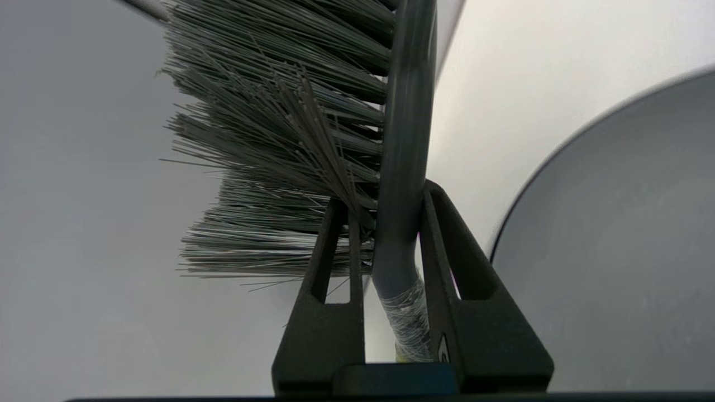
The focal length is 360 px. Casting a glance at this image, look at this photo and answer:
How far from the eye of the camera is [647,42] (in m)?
0.20

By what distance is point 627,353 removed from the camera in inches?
6.68

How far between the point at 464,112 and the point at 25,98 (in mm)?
312

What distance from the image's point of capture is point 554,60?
23.5 centimetres

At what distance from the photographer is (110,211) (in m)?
0.29

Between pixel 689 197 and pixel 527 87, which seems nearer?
pixel 689 197

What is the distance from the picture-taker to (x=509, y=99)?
25.0cm

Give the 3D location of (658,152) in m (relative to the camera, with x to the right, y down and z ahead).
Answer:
(0.145, -0.026, 0.175)

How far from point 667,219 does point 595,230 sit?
30mm

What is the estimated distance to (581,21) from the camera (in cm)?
22.8

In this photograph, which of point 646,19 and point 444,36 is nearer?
point 646,19

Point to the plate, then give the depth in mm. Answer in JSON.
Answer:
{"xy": [614, 251], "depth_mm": 181}

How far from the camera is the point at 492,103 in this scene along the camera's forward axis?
0.846ft

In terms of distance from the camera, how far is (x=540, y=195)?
202 millimetres

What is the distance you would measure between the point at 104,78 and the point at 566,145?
323mm

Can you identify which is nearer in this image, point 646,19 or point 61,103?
point 646,19

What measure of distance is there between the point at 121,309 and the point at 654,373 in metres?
0.37

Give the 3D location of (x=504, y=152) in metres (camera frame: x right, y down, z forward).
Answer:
(0.096, -0.037, 0.245)

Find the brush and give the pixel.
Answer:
[403, 139]
